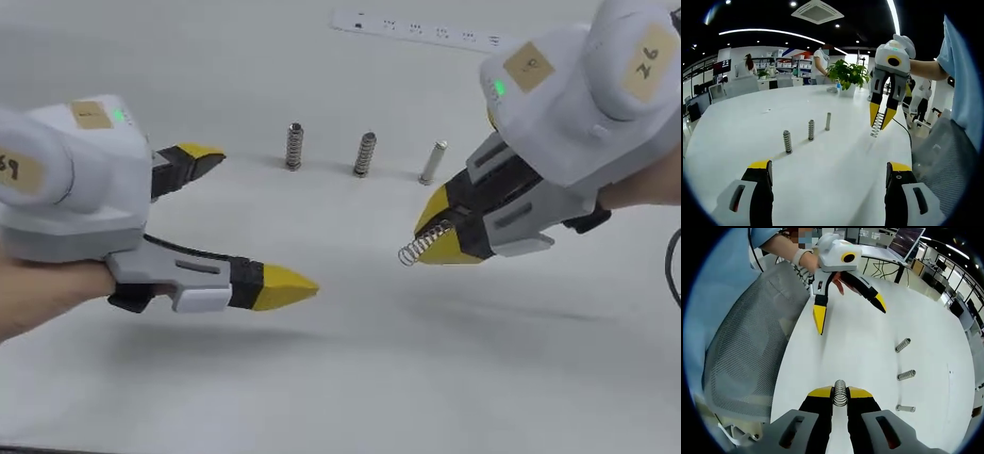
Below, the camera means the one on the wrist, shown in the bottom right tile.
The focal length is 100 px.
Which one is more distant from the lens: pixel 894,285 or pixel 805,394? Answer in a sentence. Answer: Pixel 894,285 is the farther one.
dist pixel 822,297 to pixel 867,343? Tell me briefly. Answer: About 6 inches, straight-line.
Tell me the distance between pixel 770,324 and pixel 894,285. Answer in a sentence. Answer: They're about 22 inches apart.
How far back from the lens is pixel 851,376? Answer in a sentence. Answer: It's roughly 8 inches from the lens.
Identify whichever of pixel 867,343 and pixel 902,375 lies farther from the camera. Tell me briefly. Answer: pixel 867,343
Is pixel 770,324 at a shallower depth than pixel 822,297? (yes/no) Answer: no
